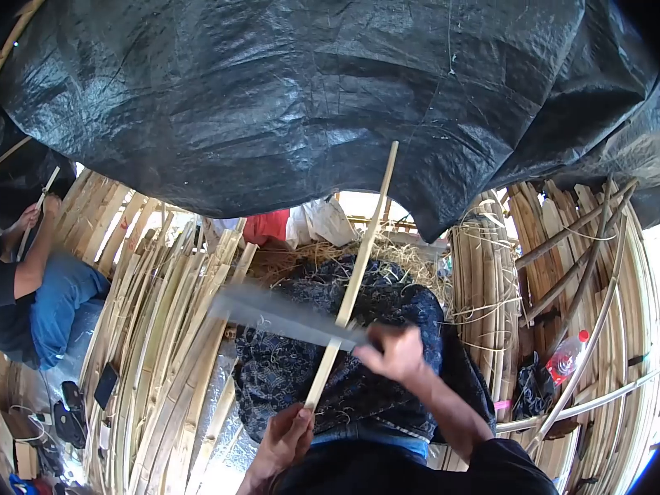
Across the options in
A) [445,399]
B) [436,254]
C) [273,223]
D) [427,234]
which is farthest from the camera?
[436,254]

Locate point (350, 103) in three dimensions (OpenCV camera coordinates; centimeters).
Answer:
(5.0, -32.9, 51.2)

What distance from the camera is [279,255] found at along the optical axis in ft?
4.095

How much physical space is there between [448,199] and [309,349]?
21.50 inches

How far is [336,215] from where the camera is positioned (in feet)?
3.760

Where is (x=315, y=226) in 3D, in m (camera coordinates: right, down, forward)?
(-0.066, -0.095, 1.152)

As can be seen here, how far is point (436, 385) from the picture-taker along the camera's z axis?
1.221 ft

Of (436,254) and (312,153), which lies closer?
(312,153)

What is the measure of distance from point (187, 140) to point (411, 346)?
0.661m

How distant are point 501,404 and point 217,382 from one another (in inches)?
28.21

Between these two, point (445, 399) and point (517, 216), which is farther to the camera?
point (517, 216)

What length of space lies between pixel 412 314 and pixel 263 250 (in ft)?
2.920

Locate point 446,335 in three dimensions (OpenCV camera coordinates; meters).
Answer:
(0.311, 0.229, 0.592)

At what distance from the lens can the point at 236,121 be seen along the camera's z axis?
1.714ft

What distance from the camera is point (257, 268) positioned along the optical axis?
3.949 feet

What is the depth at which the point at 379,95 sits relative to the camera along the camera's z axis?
1.577ft

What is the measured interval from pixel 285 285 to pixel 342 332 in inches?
12.11

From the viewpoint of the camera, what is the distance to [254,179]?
0.700 m

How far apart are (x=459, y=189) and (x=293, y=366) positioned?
61.2 centimetres

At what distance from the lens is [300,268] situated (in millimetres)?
1151

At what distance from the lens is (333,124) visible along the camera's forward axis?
588mm

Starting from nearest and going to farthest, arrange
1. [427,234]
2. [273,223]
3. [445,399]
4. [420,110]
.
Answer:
[445,399]
[420,110]
[427,234]
[273,223]
